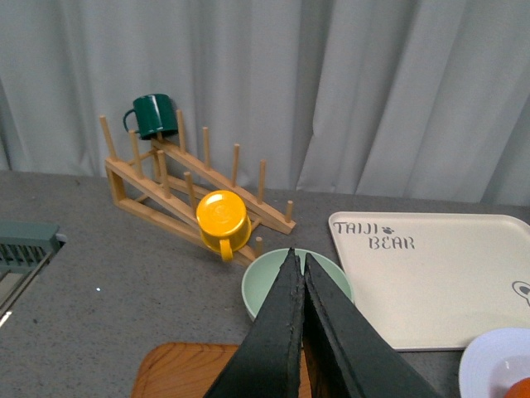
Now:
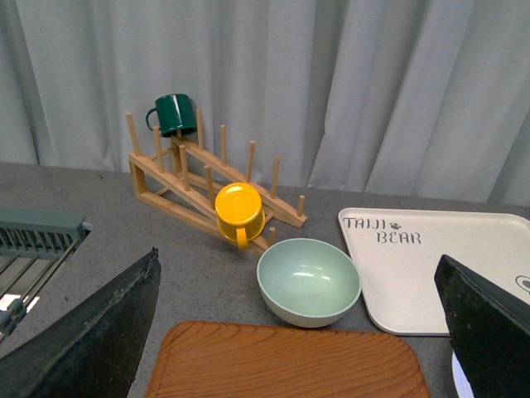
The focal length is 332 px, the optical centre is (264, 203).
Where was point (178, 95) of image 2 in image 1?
[157, 96]
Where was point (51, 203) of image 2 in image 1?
[23, 212]
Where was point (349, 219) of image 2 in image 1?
[340, 224]
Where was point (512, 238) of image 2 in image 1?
[507, 240]
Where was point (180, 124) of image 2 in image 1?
[161, 126]
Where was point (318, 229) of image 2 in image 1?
[307, 235]
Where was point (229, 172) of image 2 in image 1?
[213, 177]
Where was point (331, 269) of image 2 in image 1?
hidden
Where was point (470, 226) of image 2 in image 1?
[465, 229]
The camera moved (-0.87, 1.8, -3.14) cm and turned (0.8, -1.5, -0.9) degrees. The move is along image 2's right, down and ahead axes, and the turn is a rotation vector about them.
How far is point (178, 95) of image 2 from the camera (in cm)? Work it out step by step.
Same point in image 1: (157, 96)
Lens distortion: small
Corrected for the turn = (157, 96) rotated by (-0.8, 1.5, 0.9) degrees = (169, 100)
Parallax in x = 169 - 178 = -9 px, too small to triangulate
Estimated depth ~ 62.6 cm
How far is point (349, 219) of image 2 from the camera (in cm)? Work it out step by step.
Same point in image 1: (340, 224)
Lens distortion: small
Corrected for the turn = (340, 224) rotated by (-0.8, 1.5, 0.9) degrees = (349, 230)
Parallax in y = 230 - 219 = 11 px
Pixels from centre = 230 - 203 = 27 px
Depth = (focal length * move down - pixels from centre * move ahead) / parallax = (332 * 1.8 - 27 * (-3.14)) / 11 = (597.6 - (-84.78)) / 11 = 682.38 / 11 = 62.0 cm
